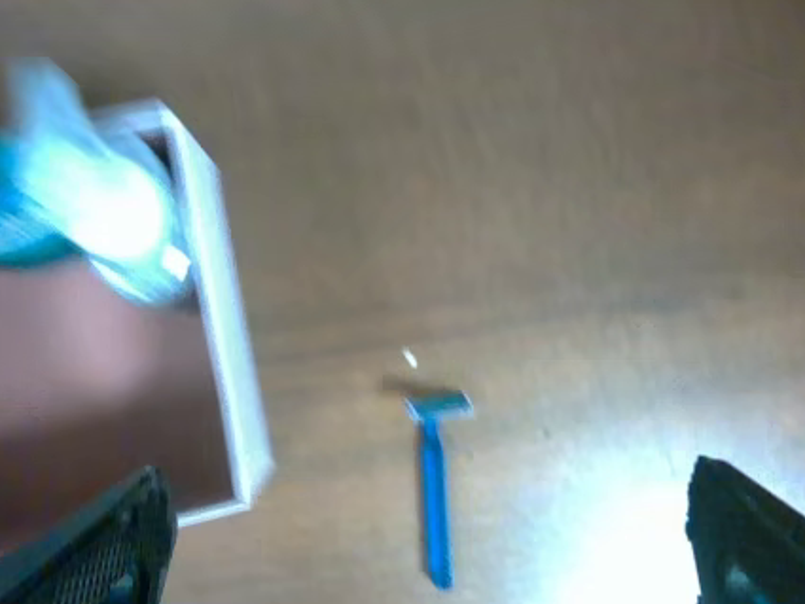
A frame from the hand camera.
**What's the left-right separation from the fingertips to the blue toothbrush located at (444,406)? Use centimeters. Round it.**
2 right

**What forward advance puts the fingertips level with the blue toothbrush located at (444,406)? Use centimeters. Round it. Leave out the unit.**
24

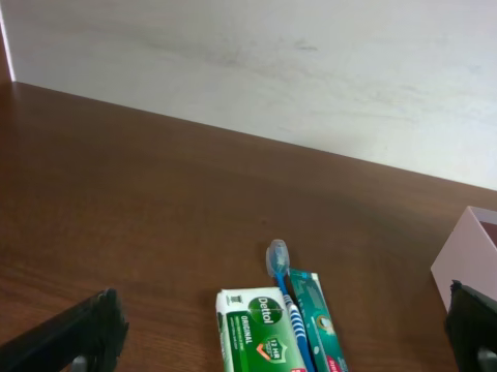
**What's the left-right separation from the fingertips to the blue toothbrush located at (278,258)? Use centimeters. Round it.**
1 left

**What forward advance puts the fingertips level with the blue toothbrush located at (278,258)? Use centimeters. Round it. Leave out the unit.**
19

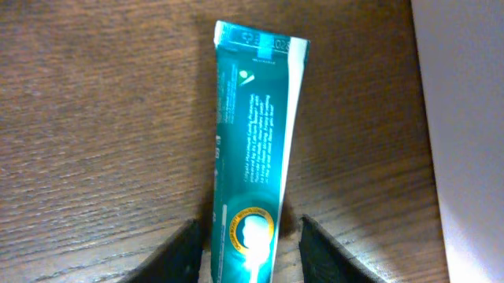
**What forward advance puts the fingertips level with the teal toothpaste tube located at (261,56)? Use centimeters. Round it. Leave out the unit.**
2

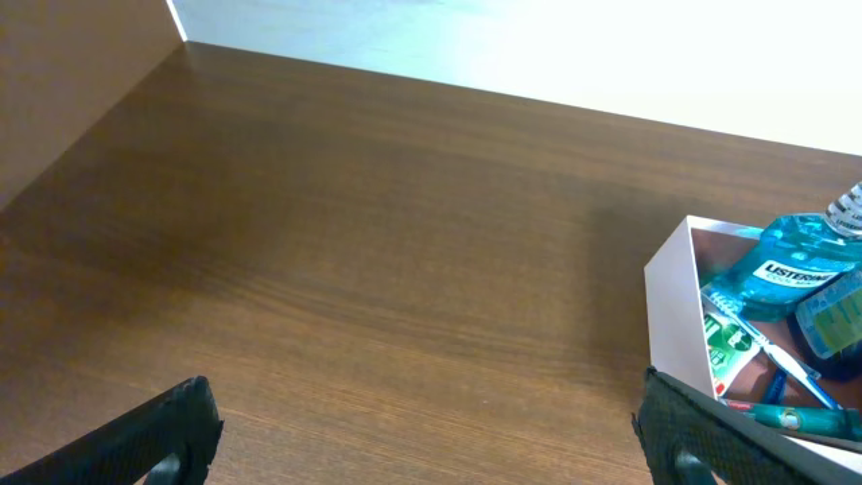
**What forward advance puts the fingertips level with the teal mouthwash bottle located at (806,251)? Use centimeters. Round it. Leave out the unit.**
24

